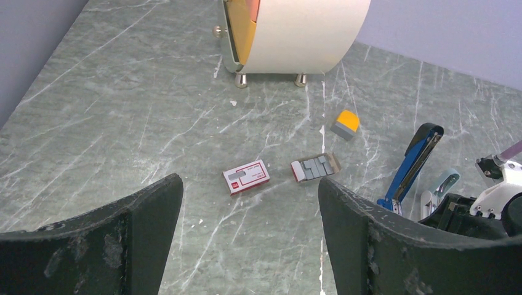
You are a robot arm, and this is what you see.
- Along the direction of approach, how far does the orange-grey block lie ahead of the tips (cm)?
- roughly 27.9 cm
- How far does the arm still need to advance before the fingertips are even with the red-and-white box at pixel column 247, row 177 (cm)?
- roughly 15.1 cm
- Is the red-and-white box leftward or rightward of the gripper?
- left
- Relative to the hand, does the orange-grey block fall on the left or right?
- right
